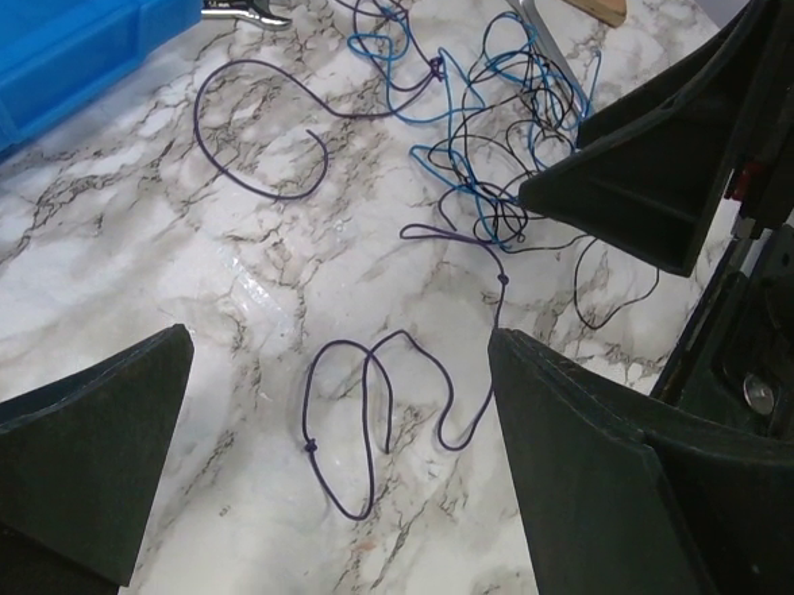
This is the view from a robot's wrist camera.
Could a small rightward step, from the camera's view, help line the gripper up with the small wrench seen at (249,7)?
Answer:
No.
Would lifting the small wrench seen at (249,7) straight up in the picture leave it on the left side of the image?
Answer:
Yes.
